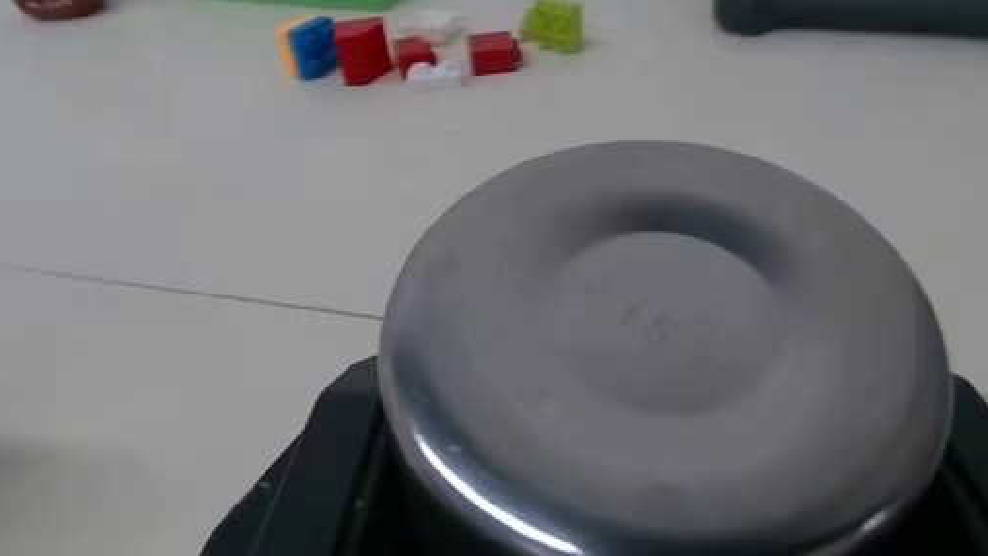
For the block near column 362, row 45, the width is 2.8 centimetres.
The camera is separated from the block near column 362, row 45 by 44.4 centimetres.
